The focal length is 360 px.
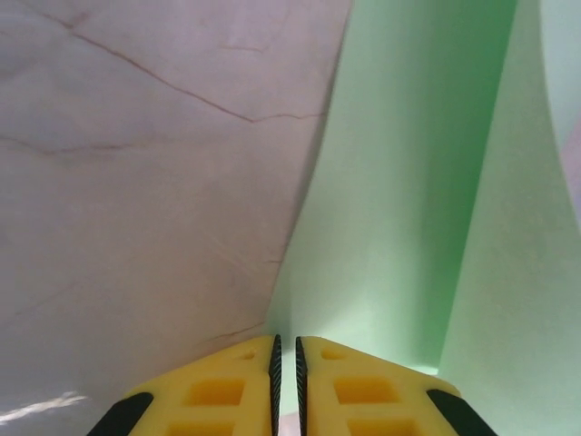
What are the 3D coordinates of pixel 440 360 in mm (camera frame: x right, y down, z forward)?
(52, 48, 119)

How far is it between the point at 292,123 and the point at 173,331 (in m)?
0.050

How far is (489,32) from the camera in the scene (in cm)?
8.3

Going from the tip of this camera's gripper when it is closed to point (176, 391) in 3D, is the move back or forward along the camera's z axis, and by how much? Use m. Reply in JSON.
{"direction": "back", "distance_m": 0.029}

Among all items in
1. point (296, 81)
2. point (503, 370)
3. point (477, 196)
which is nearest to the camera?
point (296, 81)

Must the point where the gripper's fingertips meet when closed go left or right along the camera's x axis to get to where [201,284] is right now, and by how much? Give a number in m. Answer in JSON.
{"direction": "left", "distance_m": 0.018}

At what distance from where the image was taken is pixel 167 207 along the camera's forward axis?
0.065m

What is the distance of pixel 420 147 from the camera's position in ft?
0.283

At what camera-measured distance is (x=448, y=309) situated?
0.368ft

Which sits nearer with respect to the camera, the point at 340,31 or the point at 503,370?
the point at 340,31

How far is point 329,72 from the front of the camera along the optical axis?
0.230 ft

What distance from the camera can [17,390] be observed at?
6.4 centimetres

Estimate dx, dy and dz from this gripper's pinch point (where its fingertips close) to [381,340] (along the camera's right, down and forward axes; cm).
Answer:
(2.8, 0.1, 1.3)

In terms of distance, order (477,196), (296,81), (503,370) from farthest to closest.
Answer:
(503,370), (477,196), (296,81)

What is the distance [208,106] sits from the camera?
6.1 cm

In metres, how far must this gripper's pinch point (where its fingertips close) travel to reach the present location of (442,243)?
0.053

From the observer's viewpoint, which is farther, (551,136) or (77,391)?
(551,136)

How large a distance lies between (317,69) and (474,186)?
58 millimetres

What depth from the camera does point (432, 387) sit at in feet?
0.207

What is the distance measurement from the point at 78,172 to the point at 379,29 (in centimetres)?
6.2

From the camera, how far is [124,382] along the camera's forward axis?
0.075 meters

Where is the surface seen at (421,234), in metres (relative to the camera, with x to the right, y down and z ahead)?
(0.037, 0.004, 0.096)

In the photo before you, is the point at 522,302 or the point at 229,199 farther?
the point at 522,302

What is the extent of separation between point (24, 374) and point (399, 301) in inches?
3.49

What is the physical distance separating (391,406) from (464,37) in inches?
3.13

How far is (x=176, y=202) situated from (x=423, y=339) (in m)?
0.089

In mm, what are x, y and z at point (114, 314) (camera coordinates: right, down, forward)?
(-33, 18, 68)
